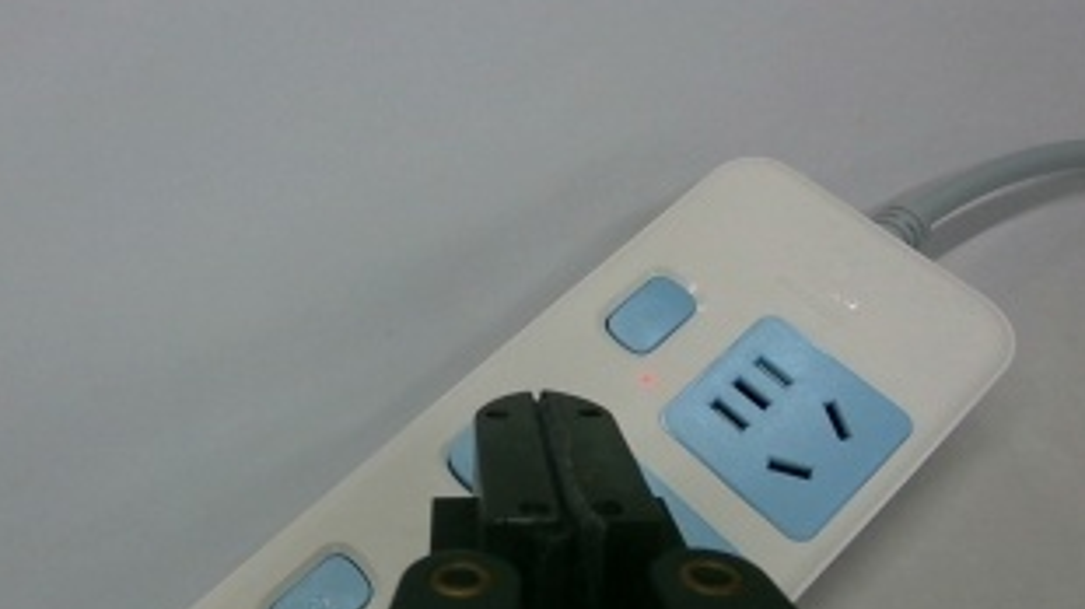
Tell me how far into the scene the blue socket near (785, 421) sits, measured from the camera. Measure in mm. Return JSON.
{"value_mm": 142}
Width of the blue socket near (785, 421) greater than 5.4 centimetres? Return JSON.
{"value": false}
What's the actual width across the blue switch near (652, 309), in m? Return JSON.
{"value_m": 0.01}
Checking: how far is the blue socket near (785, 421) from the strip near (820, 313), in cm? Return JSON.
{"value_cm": 3}
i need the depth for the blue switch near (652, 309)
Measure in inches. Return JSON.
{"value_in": 6}
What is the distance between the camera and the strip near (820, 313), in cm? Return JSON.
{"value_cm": 15}
